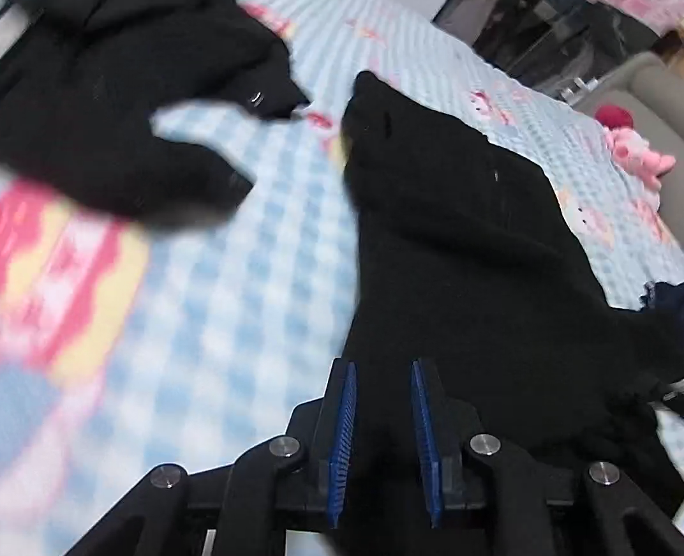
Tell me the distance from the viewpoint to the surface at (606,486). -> 56 millimetres.
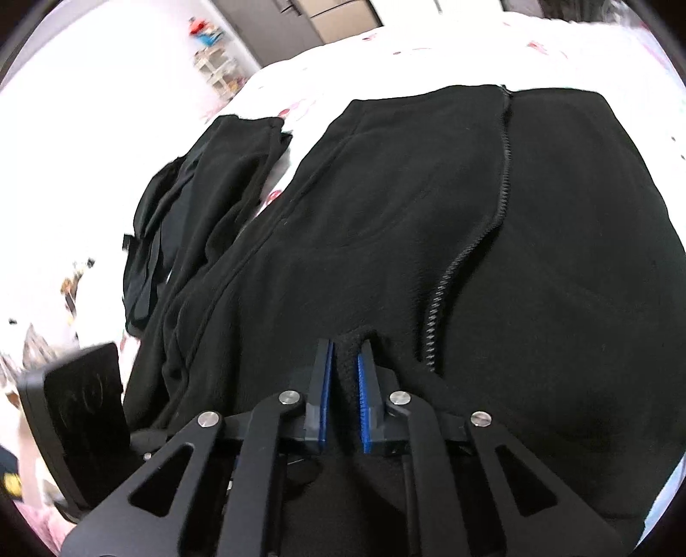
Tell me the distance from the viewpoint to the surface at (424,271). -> 148 millimetres.
